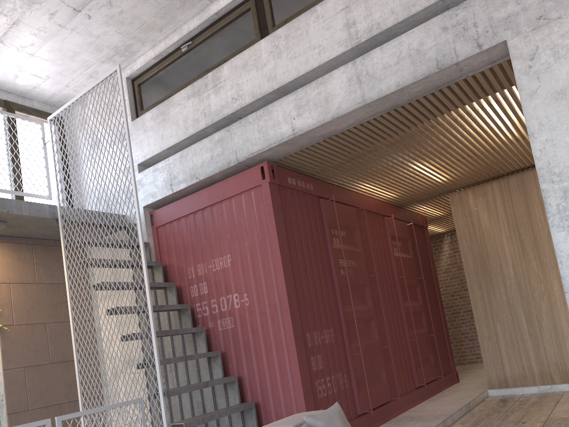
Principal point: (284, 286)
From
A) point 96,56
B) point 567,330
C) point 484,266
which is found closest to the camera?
point 96,56

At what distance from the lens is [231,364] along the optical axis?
541 centimetres

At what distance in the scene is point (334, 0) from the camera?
14.8 ft

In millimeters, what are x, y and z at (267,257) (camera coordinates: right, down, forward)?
(-178, -313, 5124)

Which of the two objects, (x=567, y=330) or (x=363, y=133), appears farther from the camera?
(x=567, y=330)

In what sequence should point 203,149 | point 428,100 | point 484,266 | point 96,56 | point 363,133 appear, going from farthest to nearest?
point 484,266 → point 96,56 → point 203,149 → point 363,133 → point 428,100

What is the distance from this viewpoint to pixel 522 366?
7157mm

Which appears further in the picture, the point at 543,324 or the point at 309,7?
the point at 543,324

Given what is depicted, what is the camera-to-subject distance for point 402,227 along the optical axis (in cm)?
796

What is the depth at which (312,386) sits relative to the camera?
504 centimetres

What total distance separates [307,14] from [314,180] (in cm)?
181

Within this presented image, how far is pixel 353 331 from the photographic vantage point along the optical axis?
19.6 ft

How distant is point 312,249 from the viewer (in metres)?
5.59

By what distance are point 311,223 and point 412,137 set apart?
4.76 ft

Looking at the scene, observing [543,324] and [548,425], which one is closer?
[548,425]

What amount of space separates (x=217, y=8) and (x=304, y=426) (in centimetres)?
469

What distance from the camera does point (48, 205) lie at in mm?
5486

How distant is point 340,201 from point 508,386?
378 centimetres

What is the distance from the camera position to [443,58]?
393 centimetres

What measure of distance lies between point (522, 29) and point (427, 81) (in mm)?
771

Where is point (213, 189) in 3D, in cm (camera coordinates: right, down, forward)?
(-81, -110, 554)

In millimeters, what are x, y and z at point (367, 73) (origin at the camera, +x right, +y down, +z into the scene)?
(736, -1894, 4319)

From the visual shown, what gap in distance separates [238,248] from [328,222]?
124 centimetres
